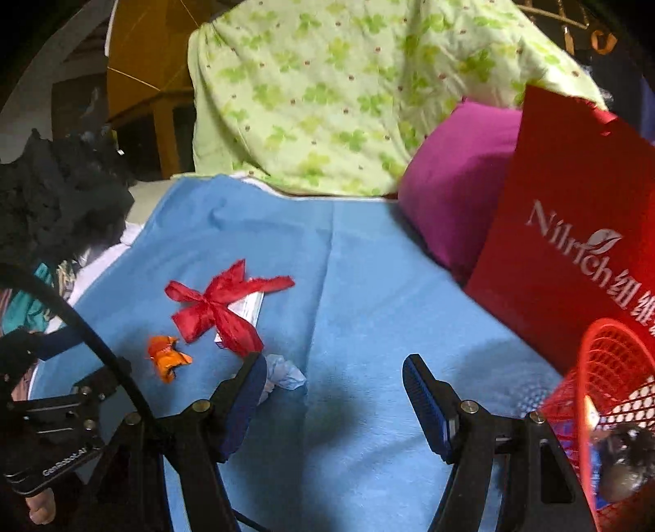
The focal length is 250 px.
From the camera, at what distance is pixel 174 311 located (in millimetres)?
337

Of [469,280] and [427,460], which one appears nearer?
[427,460]

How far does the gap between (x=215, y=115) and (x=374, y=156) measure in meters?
0.682

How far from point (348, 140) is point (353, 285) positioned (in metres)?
0.660

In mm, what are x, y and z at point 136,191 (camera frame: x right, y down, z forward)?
(-736, -368, 686)

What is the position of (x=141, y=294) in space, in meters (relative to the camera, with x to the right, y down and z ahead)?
(-0.347, 0.011, 0.364)

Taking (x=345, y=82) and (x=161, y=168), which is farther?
(x=161, y=168)

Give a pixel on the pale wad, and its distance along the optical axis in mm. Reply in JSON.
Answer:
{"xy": [287, 375], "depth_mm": 238}

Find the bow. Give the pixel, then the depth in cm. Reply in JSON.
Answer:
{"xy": [223, 309], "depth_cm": 28.1}

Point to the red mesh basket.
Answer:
[610,368]

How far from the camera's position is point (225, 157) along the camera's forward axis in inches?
35.14

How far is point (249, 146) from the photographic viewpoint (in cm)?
75.5

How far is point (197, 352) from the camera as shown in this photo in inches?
11.00

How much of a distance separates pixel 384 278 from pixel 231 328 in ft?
0.789

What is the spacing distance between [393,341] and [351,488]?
0.178 m

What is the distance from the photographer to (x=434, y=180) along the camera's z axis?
0.412 m

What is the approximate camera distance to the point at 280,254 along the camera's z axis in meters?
0.445

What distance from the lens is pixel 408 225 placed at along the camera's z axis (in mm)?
565

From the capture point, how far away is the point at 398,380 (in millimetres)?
254

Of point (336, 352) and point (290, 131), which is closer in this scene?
point (336, 352)
